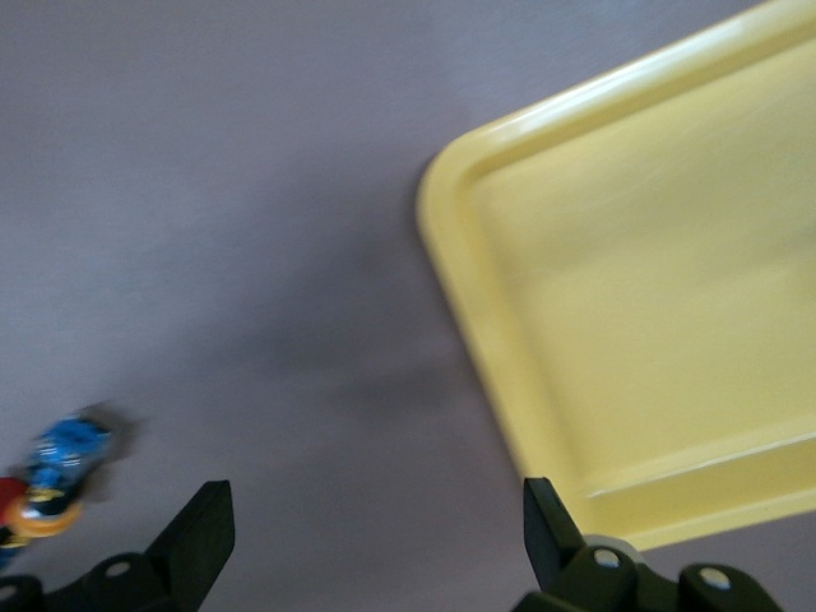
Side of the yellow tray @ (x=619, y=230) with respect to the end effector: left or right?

right

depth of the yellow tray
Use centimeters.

26.5 centimetres

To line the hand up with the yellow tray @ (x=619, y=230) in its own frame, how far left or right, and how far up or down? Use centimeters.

right by 12.4 centimetres and up by 8.9 centimetres

